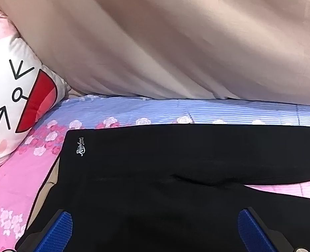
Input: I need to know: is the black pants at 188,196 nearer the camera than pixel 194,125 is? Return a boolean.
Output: True
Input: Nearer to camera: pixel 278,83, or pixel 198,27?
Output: Pixel 198,27
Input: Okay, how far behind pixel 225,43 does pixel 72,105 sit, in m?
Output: 0.256 m
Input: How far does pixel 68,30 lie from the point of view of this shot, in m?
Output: 0.417 m
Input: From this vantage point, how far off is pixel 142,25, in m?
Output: 0.375 m
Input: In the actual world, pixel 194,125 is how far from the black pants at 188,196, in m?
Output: 0.186 m
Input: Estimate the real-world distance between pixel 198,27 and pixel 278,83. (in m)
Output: 0.215 m
